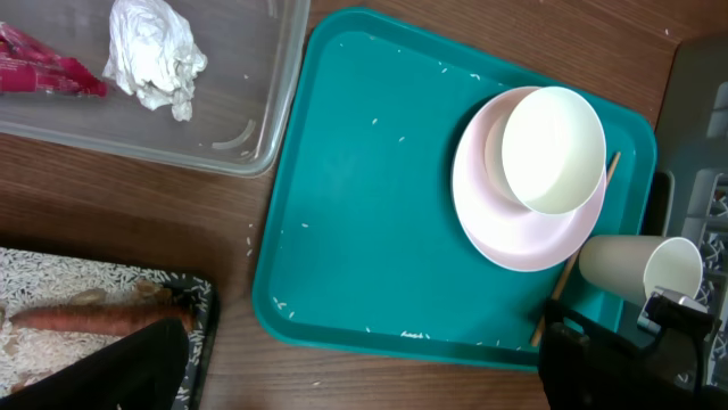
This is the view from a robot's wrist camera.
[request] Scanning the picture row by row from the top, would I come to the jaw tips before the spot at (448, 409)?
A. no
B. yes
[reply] B
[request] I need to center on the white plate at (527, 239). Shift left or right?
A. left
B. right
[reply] B
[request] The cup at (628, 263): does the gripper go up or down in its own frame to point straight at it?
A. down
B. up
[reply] A
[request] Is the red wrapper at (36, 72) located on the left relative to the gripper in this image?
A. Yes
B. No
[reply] A
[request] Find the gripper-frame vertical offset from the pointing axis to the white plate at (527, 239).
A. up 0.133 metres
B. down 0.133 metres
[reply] B
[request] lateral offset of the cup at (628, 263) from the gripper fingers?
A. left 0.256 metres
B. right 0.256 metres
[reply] B
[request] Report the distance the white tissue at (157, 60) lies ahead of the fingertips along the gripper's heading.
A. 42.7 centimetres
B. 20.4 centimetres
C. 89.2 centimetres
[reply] B
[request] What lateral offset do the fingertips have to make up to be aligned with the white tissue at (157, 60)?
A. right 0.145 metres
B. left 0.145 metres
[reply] B
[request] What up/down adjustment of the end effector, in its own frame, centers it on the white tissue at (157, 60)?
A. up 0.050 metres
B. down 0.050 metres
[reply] A
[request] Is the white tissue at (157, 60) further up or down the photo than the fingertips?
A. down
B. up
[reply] B
